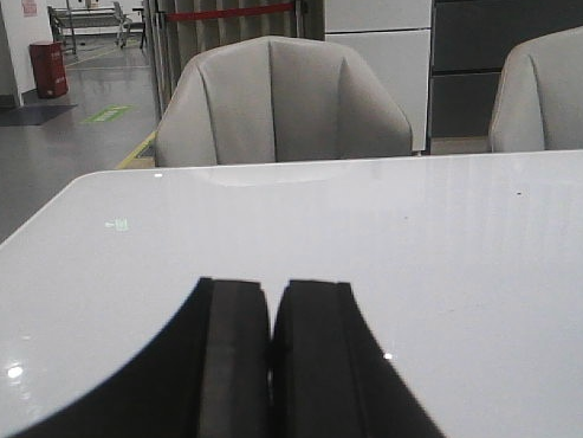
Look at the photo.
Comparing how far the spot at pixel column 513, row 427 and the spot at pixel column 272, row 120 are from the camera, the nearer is the spot at pixel column 513, row 427.
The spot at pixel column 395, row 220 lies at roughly 0.68 m from the camera.
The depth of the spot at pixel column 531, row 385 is 0.40 m.
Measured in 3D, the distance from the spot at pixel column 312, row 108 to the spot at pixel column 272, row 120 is 0.09 m.
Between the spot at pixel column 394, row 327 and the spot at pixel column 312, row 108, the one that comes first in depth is the spot at pixel column 394, row 327.
